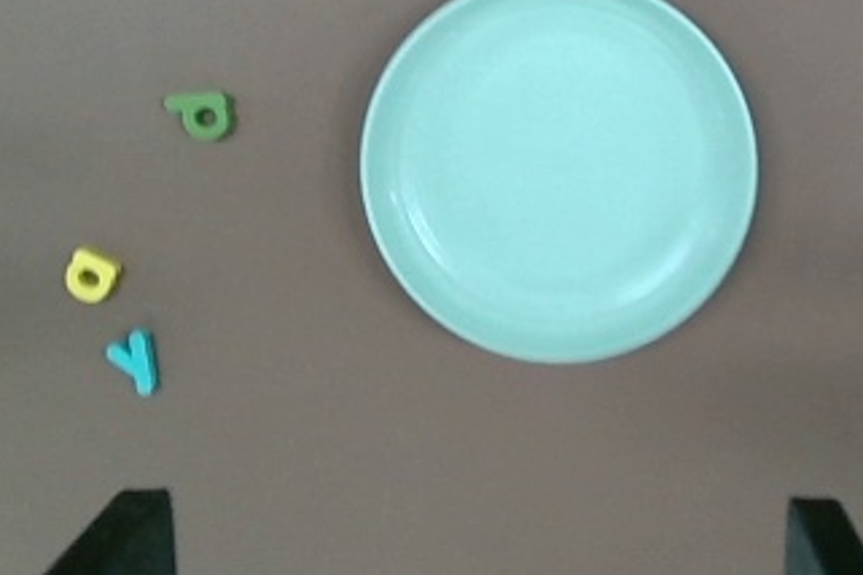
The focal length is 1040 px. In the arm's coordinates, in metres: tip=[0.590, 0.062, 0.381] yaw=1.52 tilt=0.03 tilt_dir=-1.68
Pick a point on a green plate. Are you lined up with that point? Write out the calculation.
Green plate: pixel (557, 167)
Going straight down, the gripper lands at: (549, 171)
Error right in the image ≈ 0.004 m
Error up in the image ≈ 0.002 m
Image right, in the arm's axes = (cos(yaw), sin(yaw)) = (cos(1.52), sin(1.52)) = (0.051, 0.999)
Image up, in the arm's axes = (-sin(yaw), cos(yaw)) = (-0.999, 0.051)
Move = error right × image right + error up × image up = 0.004 × (0.051, 0.999) + 0.002 × (-0.999, 0.051) = (-0.002, 0.004) m
Goal = tip + move = (0.590, 0.062) + (-0.002, 0.004) = (0.588, 0.066) m
Distance to move = √((-0.002)² + 0.004²) = 0.004 m
Lined up (within 0.02 m)? 0.004 < 0.02, so yes
